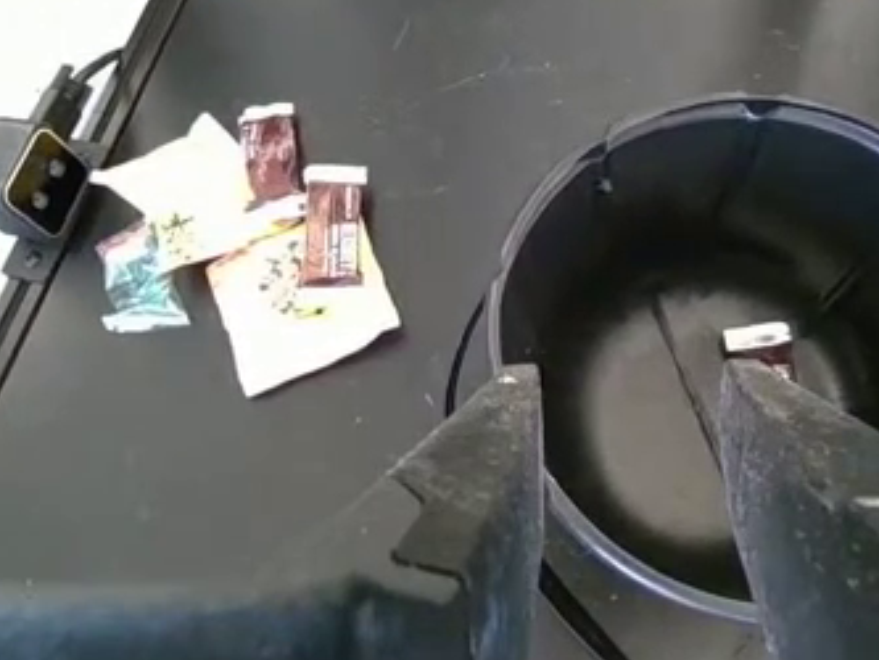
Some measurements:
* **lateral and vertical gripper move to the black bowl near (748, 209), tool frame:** right: 7.7 centimeters; down: 5.1 centimeters
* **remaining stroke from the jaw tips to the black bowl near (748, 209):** 25.8 centimeters
